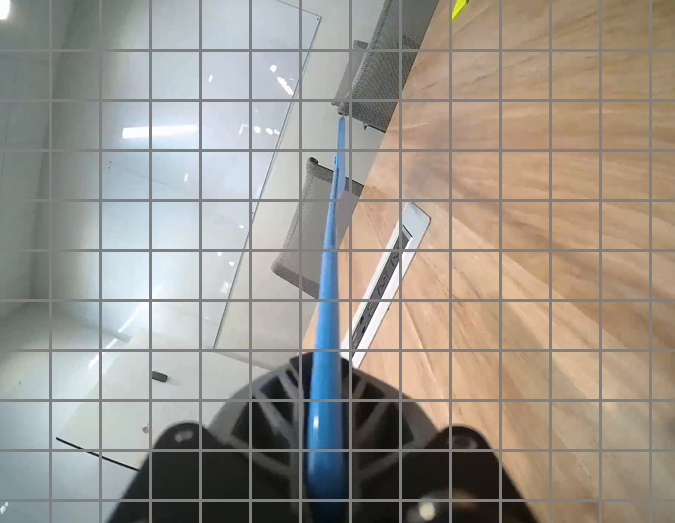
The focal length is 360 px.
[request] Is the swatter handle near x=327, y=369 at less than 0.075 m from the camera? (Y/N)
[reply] N.
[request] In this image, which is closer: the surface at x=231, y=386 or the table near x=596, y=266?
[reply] The table near x=596, y=266.
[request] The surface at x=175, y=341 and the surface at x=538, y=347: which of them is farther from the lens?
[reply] The surface at x=175, y=341.
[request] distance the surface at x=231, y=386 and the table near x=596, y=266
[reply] 2.88 m.
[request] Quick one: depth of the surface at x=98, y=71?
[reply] 2.37 m.
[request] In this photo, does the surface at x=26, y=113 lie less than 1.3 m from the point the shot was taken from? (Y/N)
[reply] N.
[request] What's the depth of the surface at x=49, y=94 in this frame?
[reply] 2.34 m.
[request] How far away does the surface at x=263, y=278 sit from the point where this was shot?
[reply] 2.94 m.
